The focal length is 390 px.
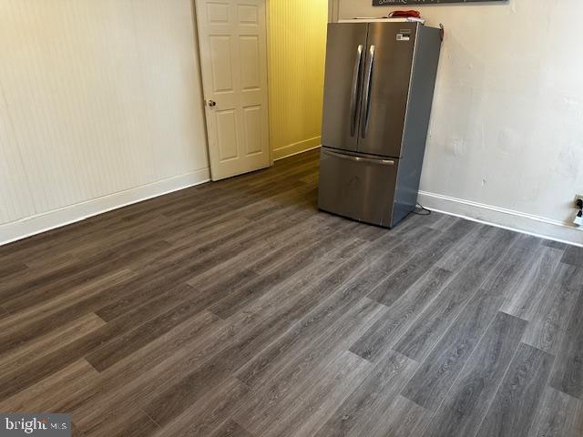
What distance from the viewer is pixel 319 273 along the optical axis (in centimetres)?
286

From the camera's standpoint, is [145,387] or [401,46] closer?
[145,387]

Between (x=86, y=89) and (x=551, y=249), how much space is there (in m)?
4.16

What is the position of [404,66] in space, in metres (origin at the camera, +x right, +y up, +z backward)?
(0.88, 1.18, -3.05)

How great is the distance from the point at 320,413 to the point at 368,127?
2.34m

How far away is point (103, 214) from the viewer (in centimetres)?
380

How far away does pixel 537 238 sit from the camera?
11.1 ft

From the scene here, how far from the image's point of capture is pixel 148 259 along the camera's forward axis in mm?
3049

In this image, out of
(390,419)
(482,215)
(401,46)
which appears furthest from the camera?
(482,215)

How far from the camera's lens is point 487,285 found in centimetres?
273

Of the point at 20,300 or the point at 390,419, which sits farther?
the point at 20,300

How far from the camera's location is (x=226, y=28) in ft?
14.0

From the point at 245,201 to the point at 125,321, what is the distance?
204 cm

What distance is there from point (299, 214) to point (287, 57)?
2.67 m

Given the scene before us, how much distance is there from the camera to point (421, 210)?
12.9ft

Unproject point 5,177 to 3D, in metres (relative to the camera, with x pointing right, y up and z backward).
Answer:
(-2.28, 0.32, -3.14)

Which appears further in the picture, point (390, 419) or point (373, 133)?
point (373, 133)

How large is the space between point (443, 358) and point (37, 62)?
11.8 ft

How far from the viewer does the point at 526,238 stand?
340 cm

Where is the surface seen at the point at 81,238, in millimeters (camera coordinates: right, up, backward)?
(-1786, -174, -3344)

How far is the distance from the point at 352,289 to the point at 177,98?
9.17 feet

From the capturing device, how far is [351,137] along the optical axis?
3477 mm

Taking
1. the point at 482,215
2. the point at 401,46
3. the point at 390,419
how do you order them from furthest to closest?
the point at 482,215
the point at 401,46
the point at 390,419
